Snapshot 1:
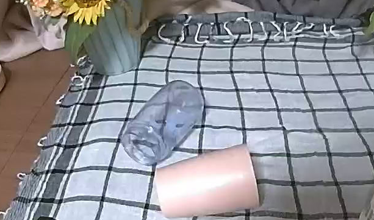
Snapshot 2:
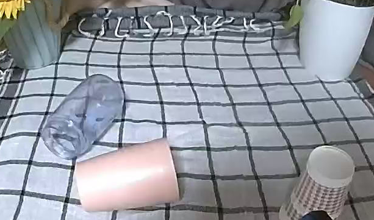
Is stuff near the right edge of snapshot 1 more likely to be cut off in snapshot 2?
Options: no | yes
no

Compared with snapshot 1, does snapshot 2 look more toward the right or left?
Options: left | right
right

